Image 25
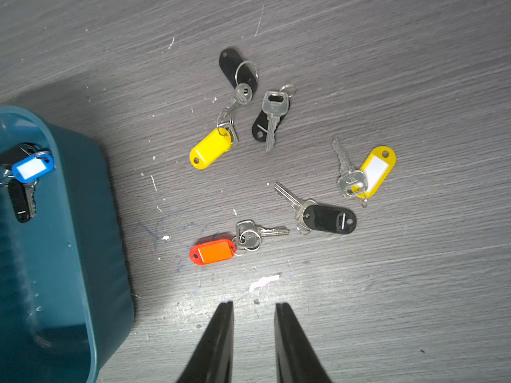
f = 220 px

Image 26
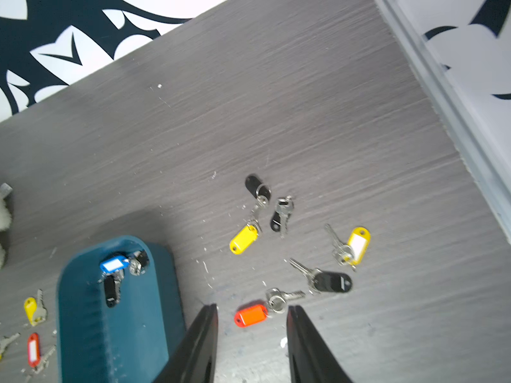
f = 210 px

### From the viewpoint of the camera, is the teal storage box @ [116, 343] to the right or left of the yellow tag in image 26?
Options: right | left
left

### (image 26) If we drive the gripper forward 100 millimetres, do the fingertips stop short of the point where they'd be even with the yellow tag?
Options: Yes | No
Yes

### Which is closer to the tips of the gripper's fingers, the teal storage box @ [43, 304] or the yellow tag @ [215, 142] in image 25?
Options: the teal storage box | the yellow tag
the yellow tag

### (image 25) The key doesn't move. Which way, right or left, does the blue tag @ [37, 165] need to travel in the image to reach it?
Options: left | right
right

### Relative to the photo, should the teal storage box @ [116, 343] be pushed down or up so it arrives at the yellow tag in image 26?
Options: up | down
up

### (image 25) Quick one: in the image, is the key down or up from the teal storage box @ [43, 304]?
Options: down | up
up

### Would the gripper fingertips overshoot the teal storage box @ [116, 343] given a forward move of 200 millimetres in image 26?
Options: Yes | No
Yes

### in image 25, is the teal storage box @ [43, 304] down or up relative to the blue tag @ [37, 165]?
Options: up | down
down

